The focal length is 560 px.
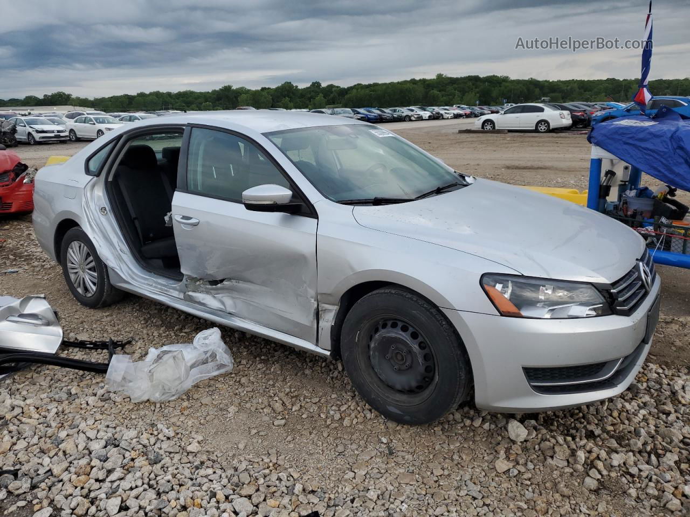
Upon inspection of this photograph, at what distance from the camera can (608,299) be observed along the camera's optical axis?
2.66 meters

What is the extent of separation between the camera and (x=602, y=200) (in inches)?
207

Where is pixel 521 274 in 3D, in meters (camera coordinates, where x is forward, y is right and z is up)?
(2.60, 0.82, -0.07)

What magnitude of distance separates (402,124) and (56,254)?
3629 centimetres

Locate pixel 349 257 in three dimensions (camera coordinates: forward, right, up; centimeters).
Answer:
(298, 2, 1)

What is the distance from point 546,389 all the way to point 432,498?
74 centimetres

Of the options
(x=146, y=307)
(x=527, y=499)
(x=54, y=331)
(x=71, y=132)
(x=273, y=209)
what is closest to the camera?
(x=527, y=499)

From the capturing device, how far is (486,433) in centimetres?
303

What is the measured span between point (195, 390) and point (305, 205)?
139 centimetres

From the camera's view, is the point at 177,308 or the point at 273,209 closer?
the point at 273,209

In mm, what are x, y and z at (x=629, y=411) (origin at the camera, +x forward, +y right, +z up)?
(3150, 1601, -863)

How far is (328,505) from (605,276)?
1699mm

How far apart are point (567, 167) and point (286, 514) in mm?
13105

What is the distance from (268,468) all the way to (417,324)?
3.40 feet

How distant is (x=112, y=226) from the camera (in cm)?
451

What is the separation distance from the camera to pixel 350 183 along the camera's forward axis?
342 cm

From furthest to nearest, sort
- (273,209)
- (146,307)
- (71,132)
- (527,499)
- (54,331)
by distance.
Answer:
(71,132) > (146,307) > (54,331) > (273,209) > (527,499)

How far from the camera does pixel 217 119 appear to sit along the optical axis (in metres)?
3.88

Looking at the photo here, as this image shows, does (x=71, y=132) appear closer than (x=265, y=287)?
No

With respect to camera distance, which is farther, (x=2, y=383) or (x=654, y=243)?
(x=654, y=243)

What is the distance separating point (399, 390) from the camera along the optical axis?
2.97 meters

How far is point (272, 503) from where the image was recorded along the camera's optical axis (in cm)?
256

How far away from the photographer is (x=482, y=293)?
8.50 feet
